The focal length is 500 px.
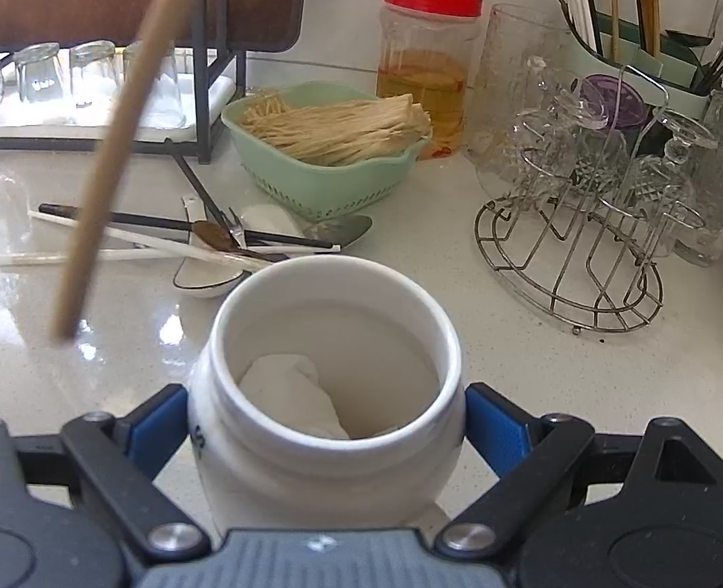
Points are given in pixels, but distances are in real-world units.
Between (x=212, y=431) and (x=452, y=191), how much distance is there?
1.202ft

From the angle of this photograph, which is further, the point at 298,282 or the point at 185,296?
the point at 185,296

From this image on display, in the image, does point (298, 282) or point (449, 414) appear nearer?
point (449, 414)

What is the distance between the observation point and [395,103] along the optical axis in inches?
13.09

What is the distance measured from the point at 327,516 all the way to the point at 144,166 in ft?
1.272

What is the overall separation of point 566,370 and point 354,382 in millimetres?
200

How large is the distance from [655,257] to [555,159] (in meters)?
0.145

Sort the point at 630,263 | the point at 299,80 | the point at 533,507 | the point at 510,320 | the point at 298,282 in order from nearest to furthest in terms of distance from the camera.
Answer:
the point at 533,507, the point at 298,282, the point at 510,320, the point at 630,263, the point at 299,80

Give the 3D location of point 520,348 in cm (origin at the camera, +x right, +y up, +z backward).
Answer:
(10.2, -3.5, -30.8)

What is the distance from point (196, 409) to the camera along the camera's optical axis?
4.43 inches

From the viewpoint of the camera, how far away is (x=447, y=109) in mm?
446

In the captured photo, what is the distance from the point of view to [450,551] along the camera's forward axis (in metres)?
0.056

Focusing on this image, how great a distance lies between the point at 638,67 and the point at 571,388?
333mm

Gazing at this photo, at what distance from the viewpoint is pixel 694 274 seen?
0.397 meters

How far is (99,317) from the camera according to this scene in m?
0.277

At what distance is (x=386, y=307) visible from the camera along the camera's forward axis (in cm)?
14.0

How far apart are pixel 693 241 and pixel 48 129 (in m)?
0.634

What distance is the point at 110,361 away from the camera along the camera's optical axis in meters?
0.256

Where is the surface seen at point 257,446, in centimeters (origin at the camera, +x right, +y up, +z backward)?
(-2.1, -3.2, -9.9)

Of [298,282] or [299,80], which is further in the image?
[299,80]

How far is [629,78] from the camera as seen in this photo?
37.5 cm

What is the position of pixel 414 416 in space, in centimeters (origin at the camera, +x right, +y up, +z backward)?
(1.6, -3.6, -14.2)

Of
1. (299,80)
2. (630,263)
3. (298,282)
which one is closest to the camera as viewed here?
(298,282)
